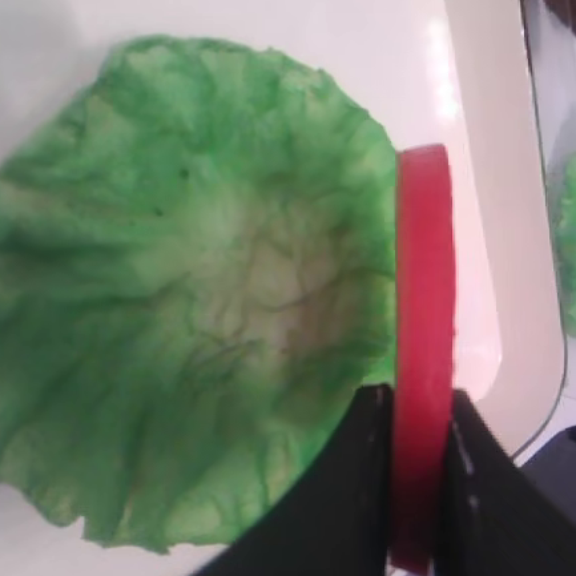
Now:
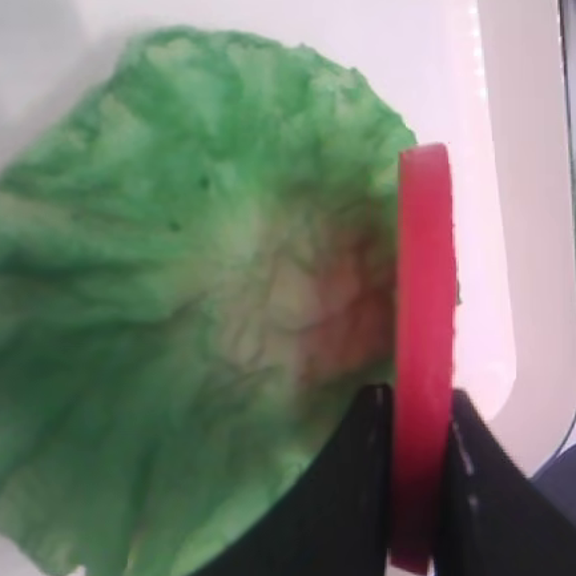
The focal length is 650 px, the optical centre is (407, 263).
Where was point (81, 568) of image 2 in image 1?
[82, 518]
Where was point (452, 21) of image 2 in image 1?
[422, 24]
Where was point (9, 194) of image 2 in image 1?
[10, 183]
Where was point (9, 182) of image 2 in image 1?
[9, 173]
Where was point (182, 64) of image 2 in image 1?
[161, 68]
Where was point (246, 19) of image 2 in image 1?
[223, 27]
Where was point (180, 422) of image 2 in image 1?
[169, 390]
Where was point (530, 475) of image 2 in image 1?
[514, 451]
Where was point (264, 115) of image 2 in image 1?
[237, 111]
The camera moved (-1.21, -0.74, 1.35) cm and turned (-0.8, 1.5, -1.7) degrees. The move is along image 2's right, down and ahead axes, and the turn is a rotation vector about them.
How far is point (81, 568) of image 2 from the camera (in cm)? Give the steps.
In image 1: (82, 518)
Lens distortion: small
With the camera's turn undone = (82, 518) rotated by (0.8, -1.5, 1.7) degrees = (55, 501)
Disparity in y = 501 - 568 = -67 px
Pixels from centre = 501 - 263 = 238 px
Depth = (focal length × move down - pixels from centre × move ahead) / disparity = (650 × (-0.74) - 238 × 1.35) / (-67) = (-481 - 321.3) / (-67) = -802.3 / (-67) = 12.0 cm
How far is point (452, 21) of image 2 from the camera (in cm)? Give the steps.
In image 1: (422, 24)
Lens distortion: small
With the camera's turn undone = (422, 24) rotated by (0.8, -1.5, 1.7) degrees = (412, 14)
Disparity in x = 412 - 452 = -40 px
Pixels from centre = 412 - 407 = 5 px
Depth = (focal length × move right - pixels from centre × move ahead) / disparity = (650 × (-1.21) - 5 × 1.35) / (-40) = (-786.5 - 6.75) / (-40) = -793.25 / (-40) = 19.8 cm
